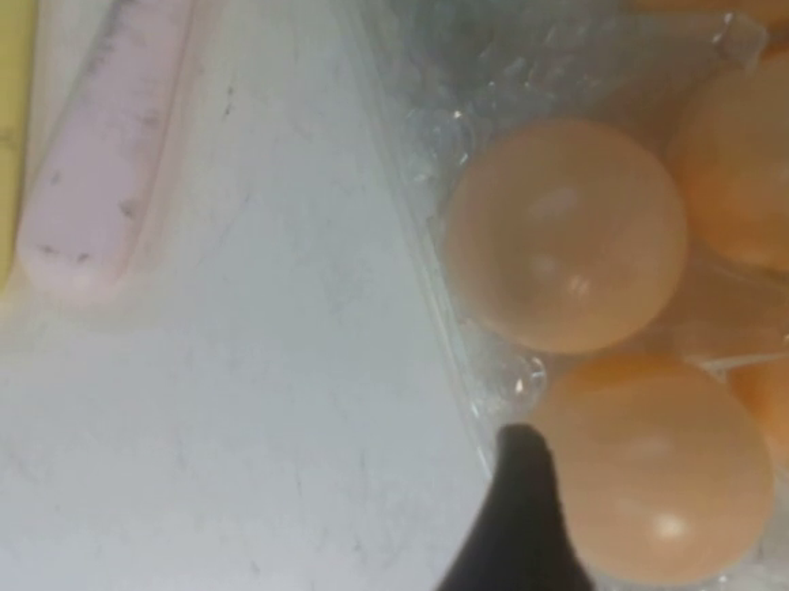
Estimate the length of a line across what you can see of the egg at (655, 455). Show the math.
True size ≈ 4.4 cm
Edges: (618, 353), (701, 580)
Apparent size = sqrt((701 - 618)^2 + (580 - 353)^2) = 242 px
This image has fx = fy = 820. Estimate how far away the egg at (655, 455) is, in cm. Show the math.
Depth = focal length * true size / apparent size = 820 * 4.4 / 242 = 14.9 cm
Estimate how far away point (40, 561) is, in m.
0.178
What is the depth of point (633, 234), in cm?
14.2
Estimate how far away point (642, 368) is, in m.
0.154
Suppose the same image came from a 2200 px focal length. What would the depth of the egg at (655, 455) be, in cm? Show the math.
Depth = focal length * true size / apparent size = 2200 * 4.4 / 242 = 40.0 cm
